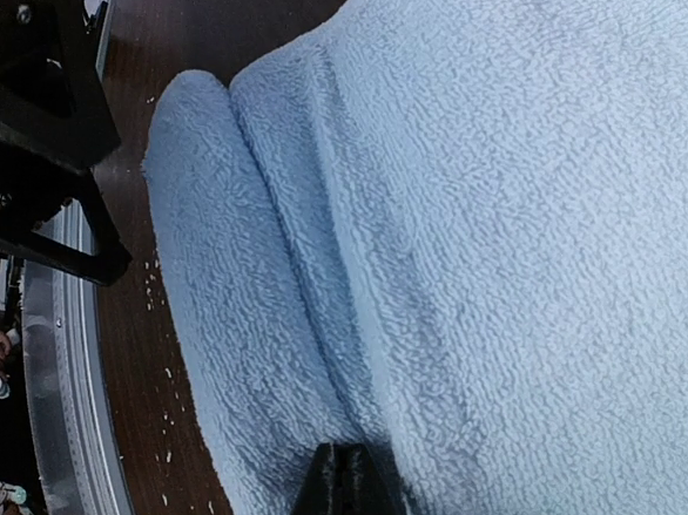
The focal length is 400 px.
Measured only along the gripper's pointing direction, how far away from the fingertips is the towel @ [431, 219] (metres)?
0.017
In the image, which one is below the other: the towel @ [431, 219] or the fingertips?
the fingertips
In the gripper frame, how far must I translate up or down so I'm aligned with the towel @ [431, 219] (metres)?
up: 0.058
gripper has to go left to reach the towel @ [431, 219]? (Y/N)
N
